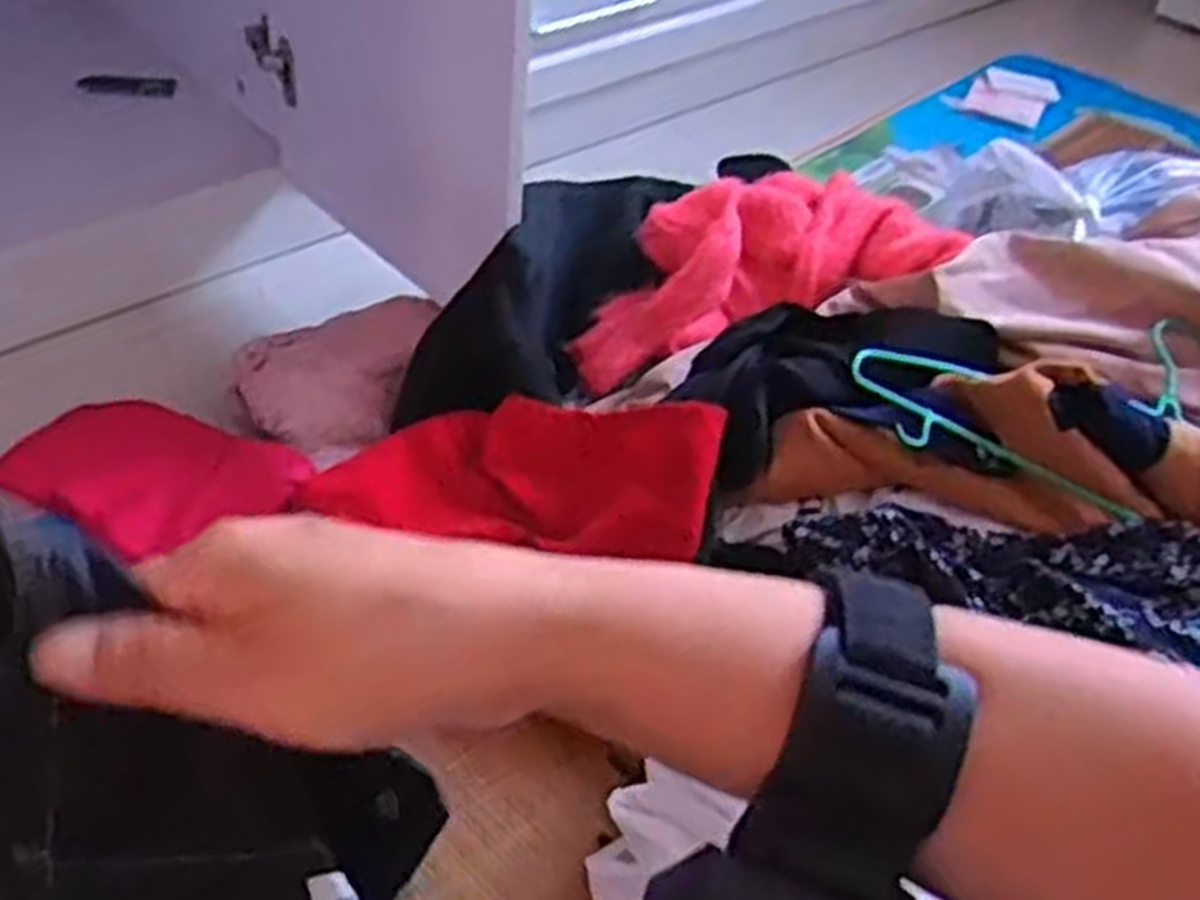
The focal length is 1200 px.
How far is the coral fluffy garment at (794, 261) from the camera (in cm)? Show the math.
Edge pixels: (578, 381), (963, 233)
Real span: about 35.4 cm
Apparent span = sqrt((963 - 578)^2 + (381 - 233)^2) = 412 px
Depth = focal length * real span / apparent span = 1200 * 35.4 / 412 = 103.1 cm
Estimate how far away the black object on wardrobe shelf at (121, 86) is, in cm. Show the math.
Edge pixels: (76, 85), (178, 88)
Real span: about 11.0 cm
Apparent span = sqrt((178 - 76)^2 + (88 - 85)^2) = 102 px
Depth = focal length * real span / apparent span = 1200 * 11.0 / 102 = 129.4 cm
